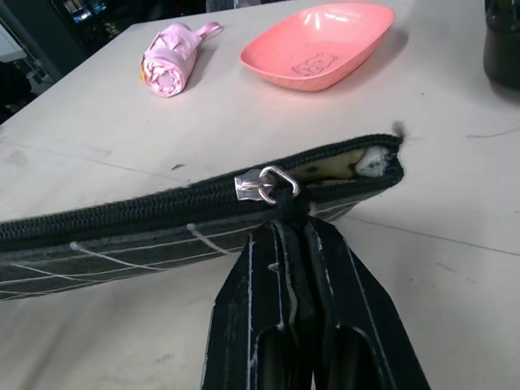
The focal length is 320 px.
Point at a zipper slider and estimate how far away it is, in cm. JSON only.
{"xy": [255, 184], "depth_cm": 8.3}
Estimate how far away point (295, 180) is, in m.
0.083
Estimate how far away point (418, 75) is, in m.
0.279
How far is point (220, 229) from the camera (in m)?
0.092
